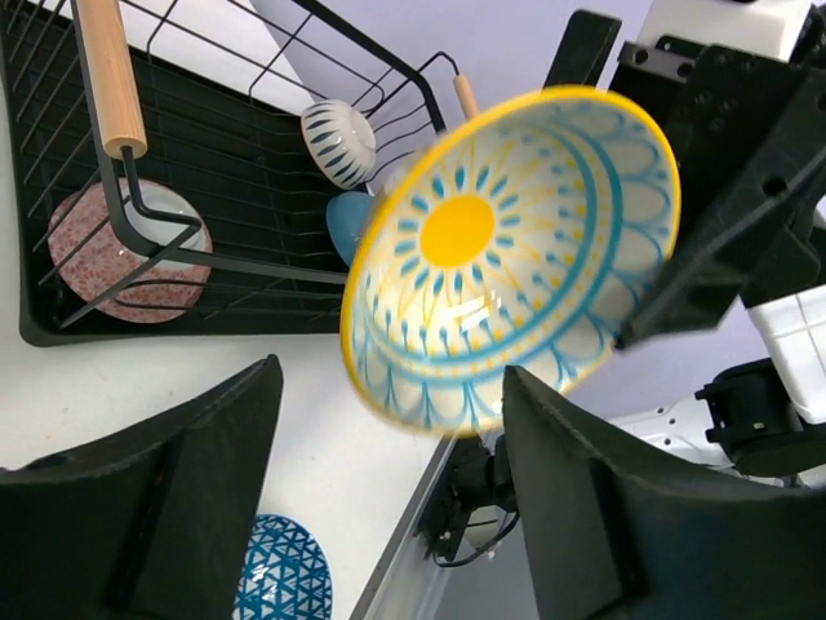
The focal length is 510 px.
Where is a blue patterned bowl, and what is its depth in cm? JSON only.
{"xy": [520, 242], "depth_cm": 18.9}
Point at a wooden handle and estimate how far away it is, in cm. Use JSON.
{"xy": [119, 115], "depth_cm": 23.0}
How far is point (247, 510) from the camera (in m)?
0.118
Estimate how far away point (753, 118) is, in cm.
19.8
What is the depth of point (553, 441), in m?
0.093
